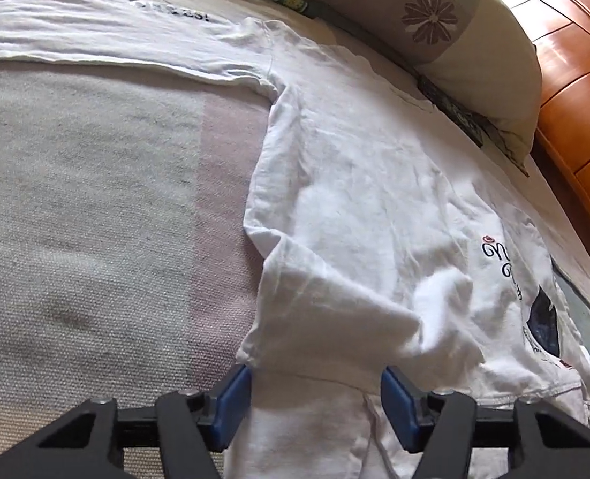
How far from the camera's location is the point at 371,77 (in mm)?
501

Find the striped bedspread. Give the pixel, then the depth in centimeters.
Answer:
(54, 218), 15.7 centimeters

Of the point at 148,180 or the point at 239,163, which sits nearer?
the point at 148,180

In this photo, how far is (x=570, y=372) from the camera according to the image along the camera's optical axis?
27.7cm

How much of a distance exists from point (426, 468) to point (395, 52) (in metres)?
0.72

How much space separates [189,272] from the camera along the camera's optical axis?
0.18 meters

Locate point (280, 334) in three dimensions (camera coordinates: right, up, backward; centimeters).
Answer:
(-0.7, -4.2, -17.2)

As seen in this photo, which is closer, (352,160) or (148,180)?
(148,180)

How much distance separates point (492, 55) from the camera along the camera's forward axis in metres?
0.65

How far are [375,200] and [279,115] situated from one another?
97 mm

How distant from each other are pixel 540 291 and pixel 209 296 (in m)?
0.35

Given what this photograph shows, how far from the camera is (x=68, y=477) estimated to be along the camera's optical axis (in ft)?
0.18

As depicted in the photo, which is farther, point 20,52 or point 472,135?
point 472,135

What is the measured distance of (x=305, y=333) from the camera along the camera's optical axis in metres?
0.18

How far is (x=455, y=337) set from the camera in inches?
9.34

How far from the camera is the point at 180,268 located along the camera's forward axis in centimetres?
18.0

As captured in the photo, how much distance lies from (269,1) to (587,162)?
0.89 meters

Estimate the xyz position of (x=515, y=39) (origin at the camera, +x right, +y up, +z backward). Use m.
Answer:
(0.448, 0.431, -0.664)
